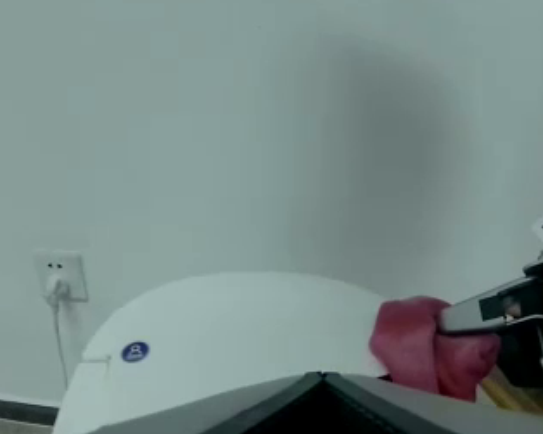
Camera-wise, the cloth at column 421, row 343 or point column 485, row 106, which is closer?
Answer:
The cloth at column 421, row 343
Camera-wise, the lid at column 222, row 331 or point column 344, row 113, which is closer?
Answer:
The lid at column 222, row 331
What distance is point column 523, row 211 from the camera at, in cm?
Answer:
56.2 cm
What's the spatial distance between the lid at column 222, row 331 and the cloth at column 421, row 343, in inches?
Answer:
7.0 in
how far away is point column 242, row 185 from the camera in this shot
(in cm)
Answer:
39.5 cm
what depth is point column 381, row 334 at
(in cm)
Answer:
21.2 cm
